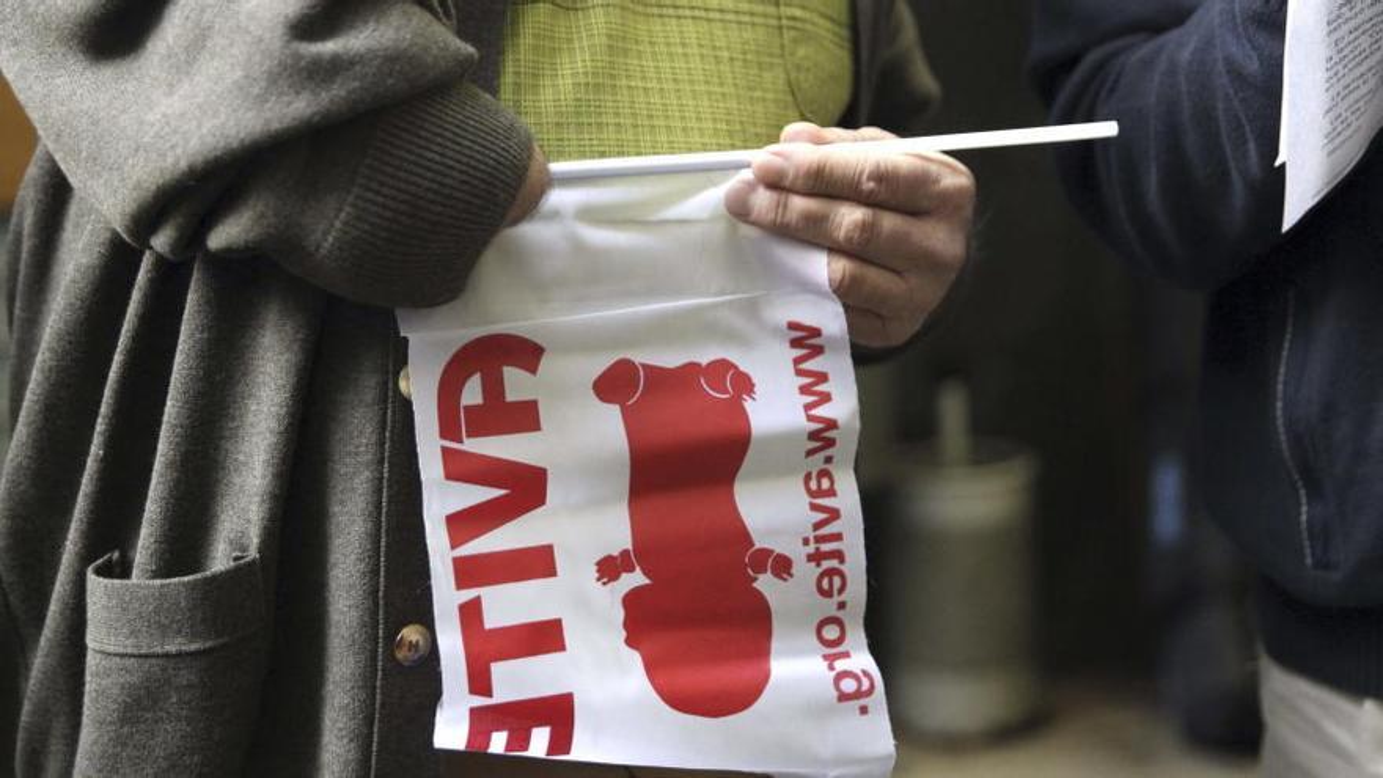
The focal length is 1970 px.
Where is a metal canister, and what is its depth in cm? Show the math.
Pixel: (962, 590)
Edges: (959, 737), (968, 442)
Apparent size = √((968 − 959)² + (737 − 442)²) = 295 px
Physical size ≈ 33.1 cm
Distance from the camera = focal length × physical size ÷ apparent size = 1970 × 33.1 ÷ 295 = 221.0 cm
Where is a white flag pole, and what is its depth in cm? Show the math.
Pixel: (868, 145)
Edges: (552, 173), (1118, 131)
Apparent size = √((1118 − 552)² + (173 − 131)²) = 568 px
Physical size ≈ 28.7 cm
Distance from the camera = focal length × physical size ÷ apparent size = 1970 × 28.7 ÷ 568 = 99.5 cm
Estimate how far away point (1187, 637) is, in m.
2.240
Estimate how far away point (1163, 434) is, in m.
2.353
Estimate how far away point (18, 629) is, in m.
1.078
